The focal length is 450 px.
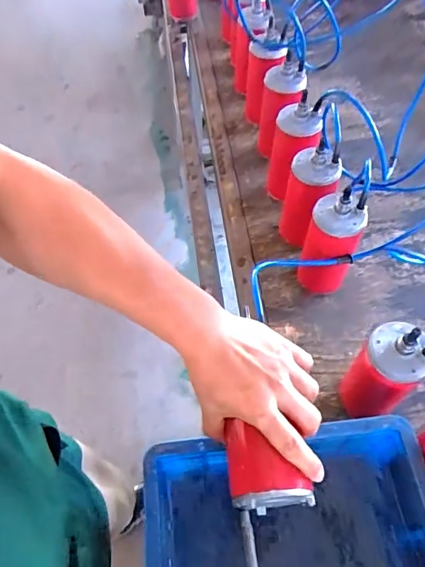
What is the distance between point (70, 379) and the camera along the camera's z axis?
146.0 centimetres

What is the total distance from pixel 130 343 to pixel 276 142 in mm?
927

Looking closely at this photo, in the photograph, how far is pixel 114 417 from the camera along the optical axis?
4.635 ft

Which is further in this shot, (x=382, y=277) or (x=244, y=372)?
(x=382, y=277)

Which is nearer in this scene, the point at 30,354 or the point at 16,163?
the point at 16,163

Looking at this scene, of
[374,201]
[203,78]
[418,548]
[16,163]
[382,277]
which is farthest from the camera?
[203,78]

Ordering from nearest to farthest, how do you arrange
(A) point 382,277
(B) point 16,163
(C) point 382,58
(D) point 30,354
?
1. (B) point 16,163
2. (A) point 382,277
3. (C) point 382,58
4. (D) point 30,354

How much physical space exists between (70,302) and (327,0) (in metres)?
1.147

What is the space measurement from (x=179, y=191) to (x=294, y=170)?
125.0cm

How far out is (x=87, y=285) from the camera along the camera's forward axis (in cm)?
40.3

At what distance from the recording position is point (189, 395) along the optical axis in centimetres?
143.4

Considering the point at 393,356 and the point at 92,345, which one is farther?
the point at 92,345

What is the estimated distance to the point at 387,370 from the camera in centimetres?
51.4

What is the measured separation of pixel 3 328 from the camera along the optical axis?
152.2 cm

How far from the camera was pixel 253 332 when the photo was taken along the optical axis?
43.6 cm

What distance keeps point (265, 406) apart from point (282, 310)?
36.0cm

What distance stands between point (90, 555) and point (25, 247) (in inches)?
12.14

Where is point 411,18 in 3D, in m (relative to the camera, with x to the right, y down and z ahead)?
(0.558, -0.743, 1.257)

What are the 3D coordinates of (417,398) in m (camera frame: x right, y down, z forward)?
(0.301, 0.169, 0.661)

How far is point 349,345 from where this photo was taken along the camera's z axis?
71.1cm

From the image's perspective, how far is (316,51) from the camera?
110.5 centimetres

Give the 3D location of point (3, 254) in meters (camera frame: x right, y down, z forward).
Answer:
(-0.183, -0.026, 0.394)

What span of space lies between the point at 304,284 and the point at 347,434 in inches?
11.71
